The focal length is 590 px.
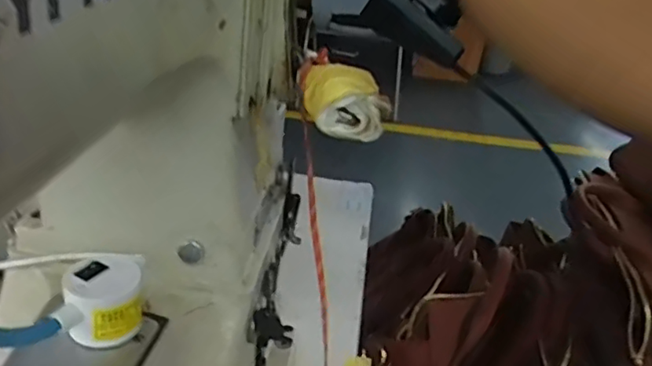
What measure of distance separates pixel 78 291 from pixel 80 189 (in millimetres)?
67

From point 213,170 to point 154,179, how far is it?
0.035 meters

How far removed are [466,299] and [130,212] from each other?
1.158 ft

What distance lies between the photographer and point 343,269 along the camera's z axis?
616mm

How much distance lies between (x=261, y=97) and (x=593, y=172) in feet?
1.973

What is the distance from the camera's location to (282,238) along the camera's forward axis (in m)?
0.446

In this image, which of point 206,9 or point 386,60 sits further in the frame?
point 386,60

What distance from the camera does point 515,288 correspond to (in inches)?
26.83

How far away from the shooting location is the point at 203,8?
241 millimetres

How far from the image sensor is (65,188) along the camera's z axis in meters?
0.321

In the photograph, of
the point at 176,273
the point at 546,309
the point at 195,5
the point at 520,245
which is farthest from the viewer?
the point at 520,245

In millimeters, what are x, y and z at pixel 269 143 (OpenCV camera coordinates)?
(-37, -25, 378)

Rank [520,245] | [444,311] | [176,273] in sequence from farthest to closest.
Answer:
[520,245] → [444,311] → [176,273]

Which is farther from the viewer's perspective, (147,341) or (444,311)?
(444,311)

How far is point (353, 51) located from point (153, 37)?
235 millimetres

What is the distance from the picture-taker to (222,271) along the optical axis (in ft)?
1.082

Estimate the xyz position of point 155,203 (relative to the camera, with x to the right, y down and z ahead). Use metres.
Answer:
(-0.093, 0.011, 0.321)

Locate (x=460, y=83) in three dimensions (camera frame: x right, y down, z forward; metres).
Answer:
(0.090, -0.066, 0.398)

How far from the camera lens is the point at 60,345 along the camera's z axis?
28.5 cm

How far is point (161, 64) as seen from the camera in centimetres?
22.0

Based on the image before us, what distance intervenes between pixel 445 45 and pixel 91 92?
0.246m

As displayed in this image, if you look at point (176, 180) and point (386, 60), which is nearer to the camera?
point (176, 180)

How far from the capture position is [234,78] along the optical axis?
10.87 inches
